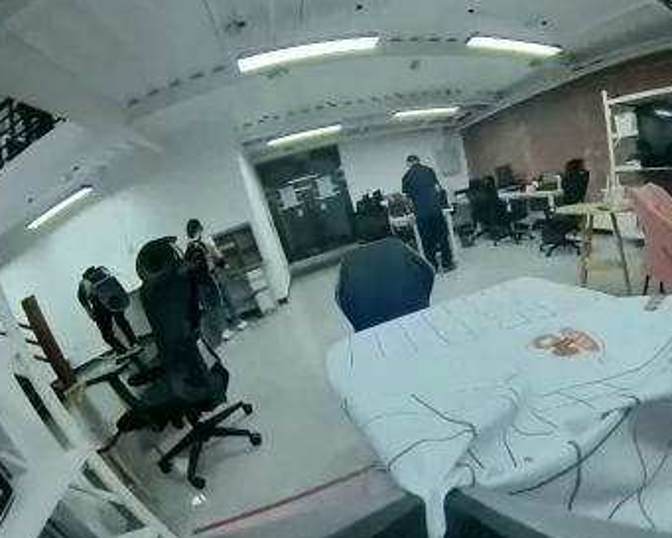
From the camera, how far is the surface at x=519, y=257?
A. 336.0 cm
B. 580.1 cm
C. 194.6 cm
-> A.
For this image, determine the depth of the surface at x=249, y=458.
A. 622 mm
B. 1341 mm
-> B.
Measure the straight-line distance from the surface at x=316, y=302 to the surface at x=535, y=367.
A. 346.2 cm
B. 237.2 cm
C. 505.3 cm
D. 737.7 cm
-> A.
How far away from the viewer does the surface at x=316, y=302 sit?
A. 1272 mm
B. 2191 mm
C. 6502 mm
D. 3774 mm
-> D.
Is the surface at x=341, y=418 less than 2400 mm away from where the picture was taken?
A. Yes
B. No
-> A.
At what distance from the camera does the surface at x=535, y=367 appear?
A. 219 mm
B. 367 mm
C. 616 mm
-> B.
